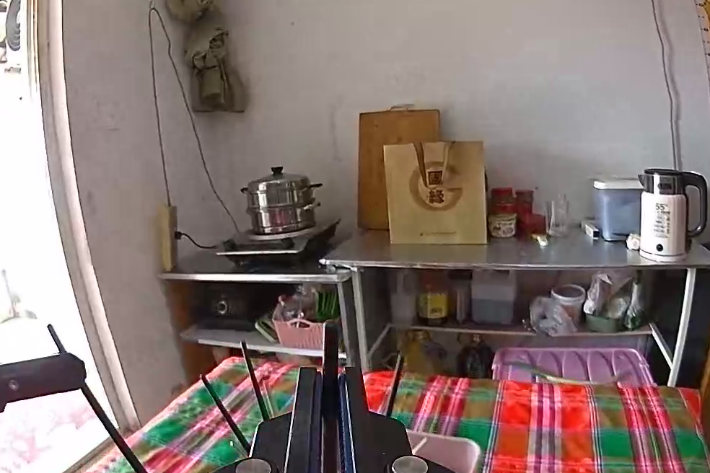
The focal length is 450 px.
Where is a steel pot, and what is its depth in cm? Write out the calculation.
Location: (281, 200)
Opposite edges: (248, 205), (314, 194)
Size in pixels = √((314 - 248)² + (205 - 194)²) = 67 px
True size ≈ 23.3 cm
Distance = focal length · true size / size in pixels = 450 · 23.3 / 67 = 156.5 cm
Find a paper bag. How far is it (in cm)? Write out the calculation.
Location: (437, 204)
Opposite edges: (387, 196), (485, 192)
Size in pixels = √((485 - 387)² + (196 - 192)²) = 98 px
True size ≈ 30.5 cm
Distance = focal length · true size / size in pixels = 450 · 30.5 / 98 = 140.1 cm
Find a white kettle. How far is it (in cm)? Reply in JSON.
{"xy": [666, 233], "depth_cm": 90.8}
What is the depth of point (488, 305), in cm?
147.7
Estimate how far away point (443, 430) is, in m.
0.531
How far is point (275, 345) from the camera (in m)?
1.477
